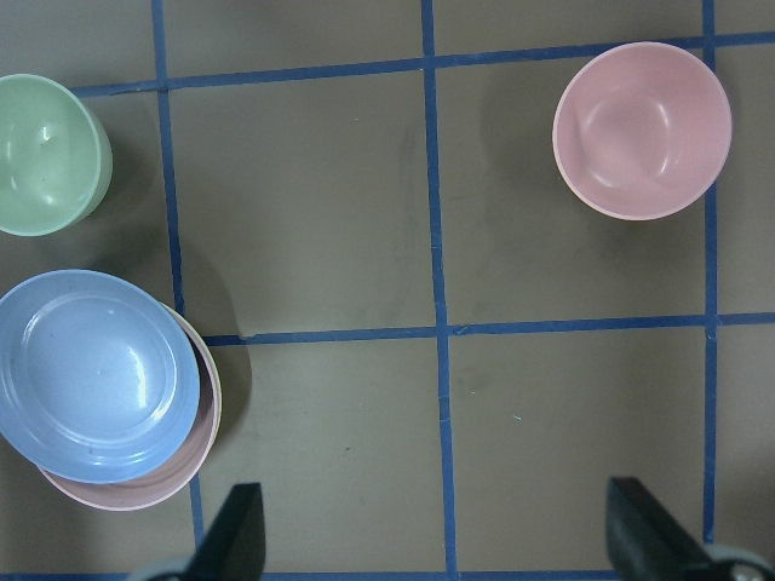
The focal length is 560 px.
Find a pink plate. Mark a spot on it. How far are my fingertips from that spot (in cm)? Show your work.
Where the fingertips would meet: pixel (432, 497), depth ≈ 16.0 cm
Pink plate: pixel (642, 136), depth ≈ 47.8 cm
Forward = object depth - fingertip depth = 47.8 - 16.0 = 31.8 cm
Right of the fingertips ≈ 20.1 cm
Down from the fingertips ≈ -18.9 cm
Straight-line distance = √(forward² + right² + down²) = √(31.8² + 20.1² + (-18.9)²) = 42.1 cm
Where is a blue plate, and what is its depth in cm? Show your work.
Position in the image: (101, 375)
Edges: (99, 272), (99, 482)
Size in the image = 482 - 272 = 210 px
Actual size ≈ 20.0 cm
Depth = focal length · actual size / size in the image = 560 · 20.0 / 210 = 53.3 cm
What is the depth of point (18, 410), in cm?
52.3
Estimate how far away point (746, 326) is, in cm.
49.9
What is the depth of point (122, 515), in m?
0.56
